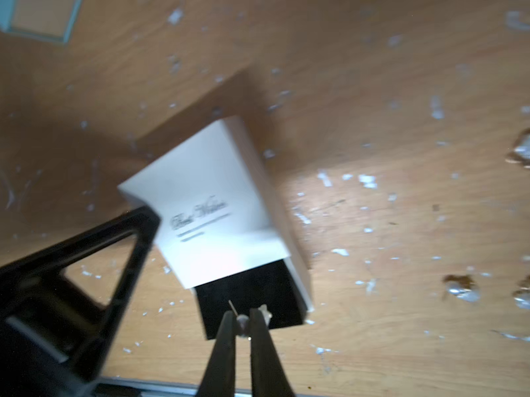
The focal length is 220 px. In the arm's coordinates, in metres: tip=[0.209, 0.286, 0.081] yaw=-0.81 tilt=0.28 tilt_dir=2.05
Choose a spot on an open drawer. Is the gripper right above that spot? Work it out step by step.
Open drawer: at (245, 285)
Going straight down, the gripper lands at: (261, 264)
Offset right in the picture: about -0.009 m
Offset up in the picture: about -0.016 m
Picture right, in the arm's axes = (cos(yaw), sin(yaw)) = (cos(-0.81), sin(-0.81)) = (0.689, -0.724)
Picture up, in the arm's axes = (-sin(yaw), cos(yaw)) = (0.724, 0.689)
Move = offset right * picture right + offset up * picture up = -0.009 * (0.689, -0.724) + (-0.016) * (0.724, 0.689) = (-0.018, -0.005) m
New position = tip + move = (0.209, 0.286) + (-0.018, -0.005) = (0.191, 0.281) m
Length of the move = sqrt((-0.018)^2 + (-0.005)^2) = 0.019 m
Lined up (within 0.02 m)? 0.019 < 0.02, so yes
